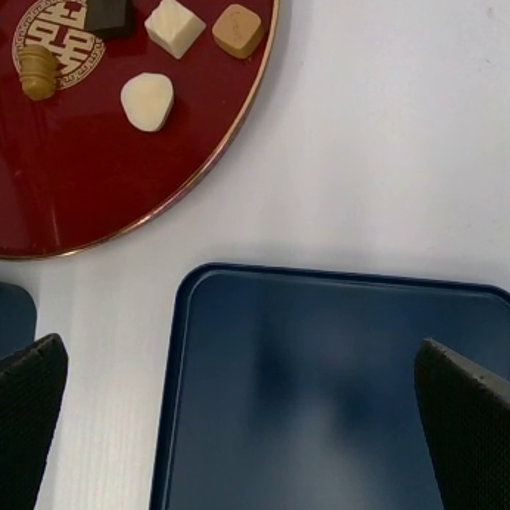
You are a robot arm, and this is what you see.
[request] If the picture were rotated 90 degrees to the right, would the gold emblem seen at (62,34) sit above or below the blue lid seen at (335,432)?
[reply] above
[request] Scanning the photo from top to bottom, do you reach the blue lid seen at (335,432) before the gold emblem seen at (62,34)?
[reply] no
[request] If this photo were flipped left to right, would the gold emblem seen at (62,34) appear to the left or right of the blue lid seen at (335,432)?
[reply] right
